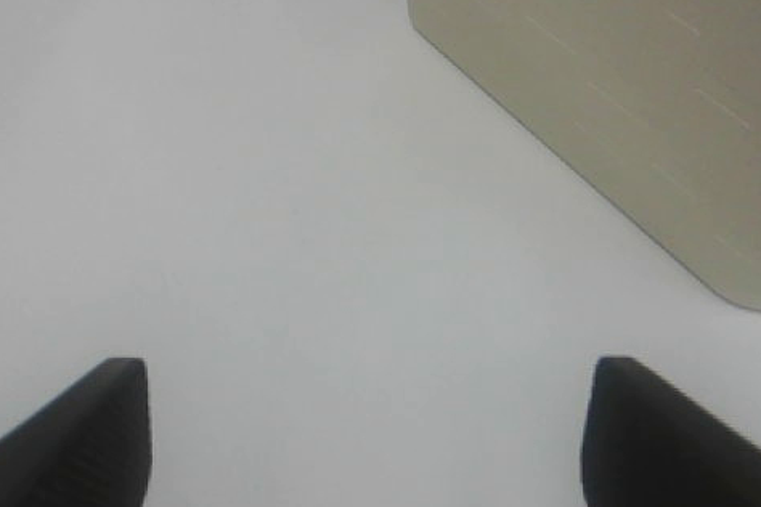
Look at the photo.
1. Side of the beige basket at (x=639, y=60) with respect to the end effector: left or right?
Relative to the end effector, the beige basket at (x=639, y=60) falls on the right.
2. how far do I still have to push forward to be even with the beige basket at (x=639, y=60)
In the gripper's forward direction, the gap from the tips to the beige basket at (x=639, y=60) measures 26.9 cm.
